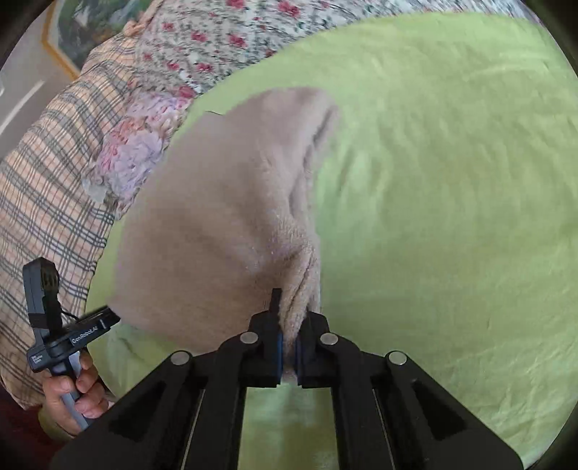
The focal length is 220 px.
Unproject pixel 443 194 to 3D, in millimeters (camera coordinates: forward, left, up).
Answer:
(115, -99, 28)

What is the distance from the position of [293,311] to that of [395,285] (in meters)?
0.06

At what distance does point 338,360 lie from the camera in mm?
65

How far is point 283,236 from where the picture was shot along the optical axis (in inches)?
4.69

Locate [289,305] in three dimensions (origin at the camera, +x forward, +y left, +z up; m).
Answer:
(0.097, -0.001, -0.030)

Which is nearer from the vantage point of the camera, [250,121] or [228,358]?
[228,358]

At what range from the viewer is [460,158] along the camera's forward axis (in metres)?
0.12

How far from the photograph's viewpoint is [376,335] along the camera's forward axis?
101mm

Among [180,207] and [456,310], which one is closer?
[456,310]

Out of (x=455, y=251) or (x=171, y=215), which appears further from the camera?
(x=171, y=215)

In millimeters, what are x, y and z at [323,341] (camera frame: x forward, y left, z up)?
(76, -13, -38)

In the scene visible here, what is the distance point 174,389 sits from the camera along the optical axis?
0.05m

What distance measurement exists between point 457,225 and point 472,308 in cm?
4.9

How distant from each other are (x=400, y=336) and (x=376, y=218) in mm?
77

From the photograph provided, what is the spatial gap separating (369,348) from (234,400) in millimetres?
78

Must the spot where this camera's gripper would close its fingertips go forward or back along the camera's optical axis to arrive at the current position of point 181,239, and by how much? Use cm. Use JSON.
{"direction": "forward", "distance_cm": 2.9}

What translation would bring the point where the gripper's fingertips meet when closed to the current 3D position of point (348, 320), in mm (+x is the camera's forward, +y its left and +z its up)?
(-15, -32, -8)

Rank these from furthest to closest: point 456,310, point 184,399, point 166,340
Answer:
point 166,340 → point 456,310 → point 184,399

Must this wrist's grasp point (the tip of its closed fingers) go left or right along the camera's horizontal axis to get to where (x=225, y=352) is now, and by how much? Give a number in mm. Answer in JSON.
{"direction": "left", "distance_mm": 23}

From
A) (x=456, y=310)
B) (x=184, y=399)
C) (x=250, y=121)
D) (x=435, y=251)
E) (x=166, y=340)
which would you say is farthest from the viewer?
(x=250, y=121)

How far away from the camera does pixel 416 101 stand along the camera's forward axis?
0.562 feet

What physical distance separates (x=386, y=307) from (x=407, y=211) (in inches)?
2.47

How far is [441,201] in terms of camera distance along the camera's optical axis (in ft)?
0.38

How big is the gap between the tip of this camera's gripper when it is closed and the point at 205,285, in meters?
0.06

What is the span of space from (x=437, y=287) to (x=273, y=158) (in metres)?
0.13

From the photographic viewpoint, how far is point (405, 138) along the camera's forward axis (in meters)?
0.16

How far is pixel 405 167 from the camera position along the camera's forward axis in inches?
5.70
